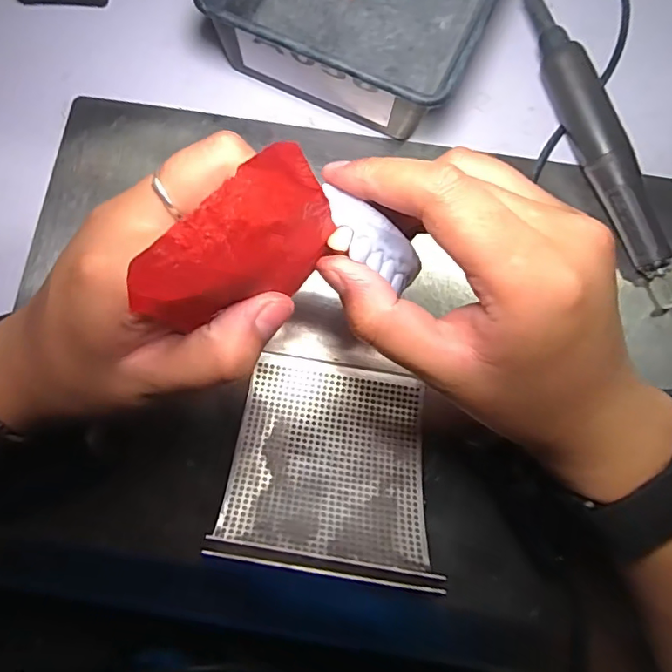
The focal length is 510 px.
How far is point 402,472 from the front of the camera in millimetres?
281

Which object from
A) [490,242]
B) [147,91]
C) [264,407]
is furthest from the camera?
[147,91]

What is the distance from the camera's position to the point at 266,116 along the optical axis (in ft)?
1.079

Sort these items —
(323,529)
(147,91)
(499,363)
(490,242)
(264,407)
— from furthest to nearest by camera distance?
(147,91)
(264,407)
(323,529)
(499,363)
(490,242)

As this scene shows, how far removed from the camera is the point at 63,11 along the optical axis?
1.072ft

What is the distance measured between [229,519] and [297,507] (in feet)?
0.109

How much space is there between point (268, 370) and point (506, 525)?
155mm

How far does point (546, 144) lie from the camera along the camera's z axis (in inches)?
13.10

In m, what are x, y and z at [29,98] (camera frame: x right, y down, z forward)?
(-0.204, -0.157, 0.314)

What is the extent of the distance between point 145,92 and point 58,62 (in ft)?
0.206

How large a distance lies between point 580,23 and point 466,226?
288 millimetres

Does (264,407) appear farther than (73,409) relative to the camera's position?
Yes

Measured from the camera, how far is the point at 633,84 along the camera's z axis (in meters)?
0.361

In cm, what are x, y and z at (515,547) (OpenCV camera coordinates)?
(9.6, 11.3, 29.7)

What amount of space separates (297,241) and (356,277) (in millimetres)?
27

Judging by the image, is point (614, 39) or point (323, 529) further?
point (614, 39)

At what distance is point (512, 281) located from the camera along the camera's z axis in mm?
167

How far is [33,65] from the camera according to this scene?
31.7cm

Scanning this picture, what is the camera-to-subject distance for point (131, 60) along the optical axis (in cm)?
32.7

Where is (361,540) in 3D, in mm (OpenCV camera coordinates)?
(11, 94, 250)

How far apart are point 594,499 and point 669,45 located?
0.326 metres

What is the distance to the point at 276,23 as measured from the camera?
0.330 m
